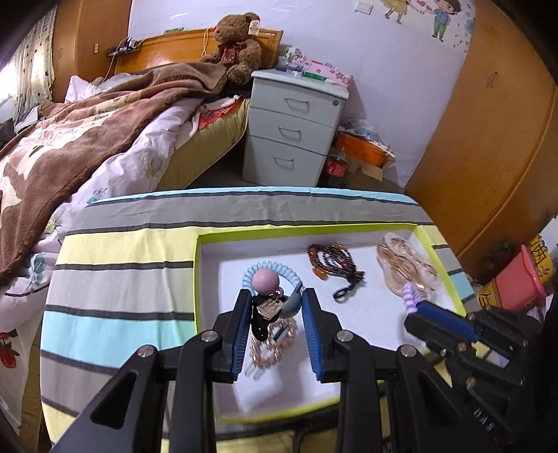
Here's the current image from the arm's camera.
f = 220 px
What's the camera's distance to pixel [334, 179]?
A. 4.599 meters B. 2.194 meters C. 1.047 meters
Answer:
C. 1.047 meters
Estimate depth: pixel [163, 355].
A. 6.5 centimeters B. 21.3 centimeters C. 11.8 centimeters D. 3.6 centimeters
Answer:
A. 6.5 centimeters
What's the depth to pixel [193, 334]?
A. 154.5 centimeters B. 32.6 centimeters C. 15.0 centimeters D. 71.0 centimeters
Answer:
C. 15.0 centimeters
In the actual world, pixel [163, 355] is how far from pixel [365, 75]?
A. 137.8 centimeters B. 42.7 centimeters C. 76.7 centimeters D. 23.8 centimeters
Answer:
A. 137.8 centimeters
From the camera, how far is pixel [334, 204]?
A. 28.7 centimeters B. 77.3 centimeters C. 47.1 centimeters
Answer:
A. 28.7 centimeters
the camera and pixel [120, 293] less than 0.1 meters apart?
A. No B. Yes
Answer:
A. No
